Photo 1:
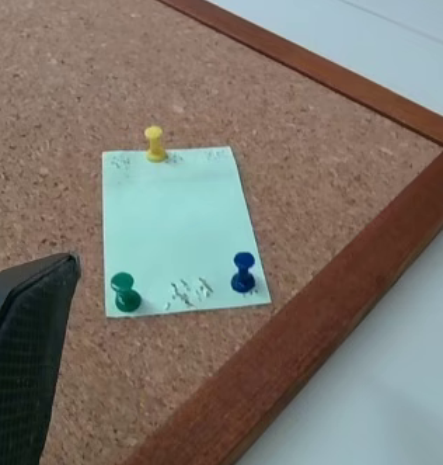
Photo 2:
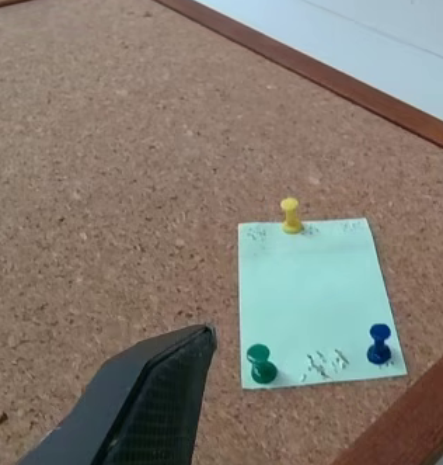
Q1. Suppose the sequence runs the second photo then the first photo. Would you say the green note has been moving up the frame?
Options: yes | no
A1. yes

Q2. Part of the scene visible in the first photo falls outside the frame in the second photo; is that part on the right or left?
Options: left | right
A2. right

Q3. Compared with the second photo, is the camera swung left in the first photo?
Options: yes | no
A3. no

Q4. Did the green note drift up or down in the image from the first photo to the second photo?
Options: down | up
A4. down

